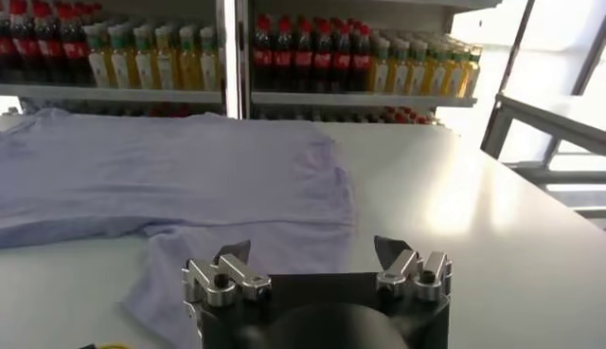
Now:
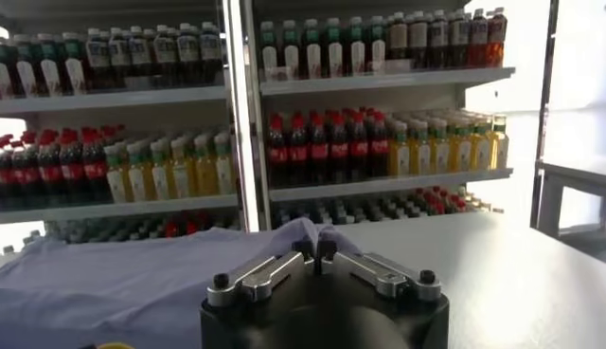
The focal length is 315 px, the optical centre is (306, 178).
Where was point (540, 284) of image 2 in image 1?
[454, 174]
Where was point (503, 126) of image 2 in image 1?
[478, 57]
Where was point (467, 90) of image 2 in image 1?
[455, 16]
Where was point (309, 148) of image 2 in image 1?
[293, 54]
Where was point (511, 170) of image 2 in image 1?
[476, 100]
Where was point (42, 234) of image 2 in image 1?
[20, 112]
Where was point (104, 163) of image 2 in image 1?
[85, 44]
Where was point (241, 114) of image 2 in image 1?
[228, 11]
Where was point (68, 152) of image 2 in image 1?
[44, 26]
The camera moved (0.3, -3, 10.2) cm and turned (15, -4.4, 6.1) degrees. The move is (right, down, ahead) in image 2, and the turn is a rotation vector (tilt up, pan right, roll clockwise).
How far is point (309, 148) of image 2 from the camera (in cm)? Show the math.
In image 1: (293, 54)
Lens distortion: small
With the camera's turn undone = (293, 54) rotated by (-15, 4.4, -6.1) degrees = (309, 143)
Parallax in y = 143 - 148 = -5 px, too small to triangulate
Estimated depth ≈ 108.5 cm
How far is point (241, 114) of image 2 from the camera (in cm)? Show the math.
In image 1: (228, 11)
Lens distortion: small
With the camera's turn undone = (228, 11) rotated by (-15, 4.4, -6.1) degrees = (248, 114)
Parallax in x = 248 - 241 = 7 px, too small to triangulate
Estimated depth ≈ 91.1 cm
